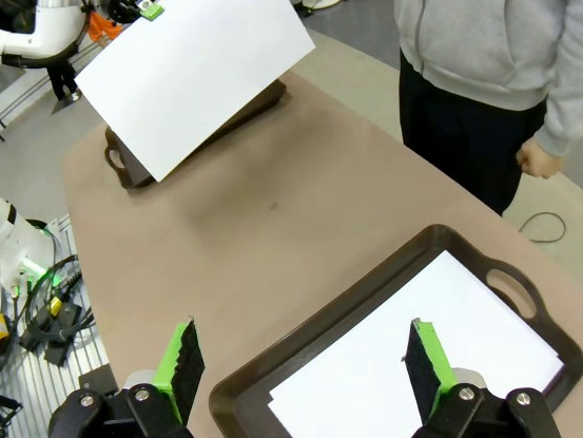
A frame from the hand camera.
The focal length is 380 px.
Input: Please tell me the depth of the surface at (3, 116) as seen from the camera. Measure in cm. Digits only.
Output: 337.0
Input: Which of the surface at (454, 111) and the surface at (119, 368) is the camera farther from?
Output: surface at (454, 111)
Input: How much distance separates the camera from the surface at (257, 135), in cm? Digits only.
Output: 72.7
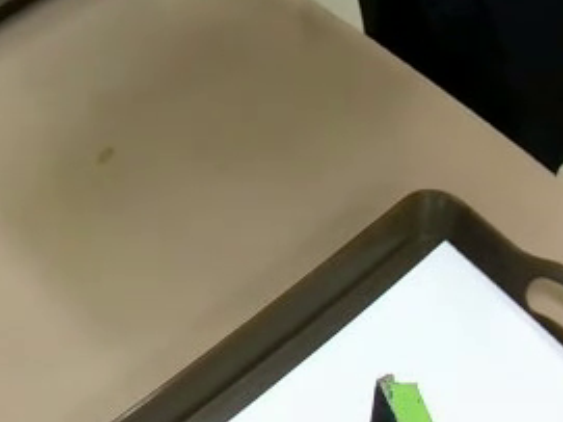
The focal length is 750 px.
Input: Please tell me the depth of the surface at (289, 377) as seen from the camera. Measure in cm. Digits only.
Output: 47.5
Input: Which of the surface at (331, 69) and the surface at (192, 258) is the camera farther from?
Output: surface at (331, 69)
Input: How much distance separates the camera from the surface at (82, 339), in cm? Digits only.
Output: 50.7
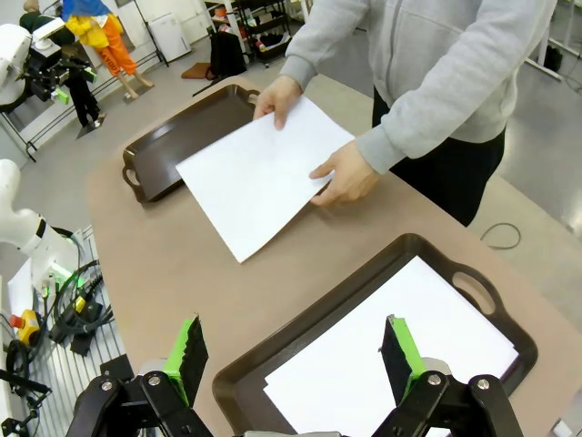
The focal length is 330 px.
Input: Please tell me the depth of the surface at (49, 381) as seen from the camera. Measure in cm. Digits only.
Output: 64.3
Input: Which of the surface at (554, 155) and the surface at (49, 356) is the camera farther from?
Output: surface at (554, 155)
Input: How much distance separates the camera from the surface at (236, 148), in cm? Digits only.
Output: 61.2
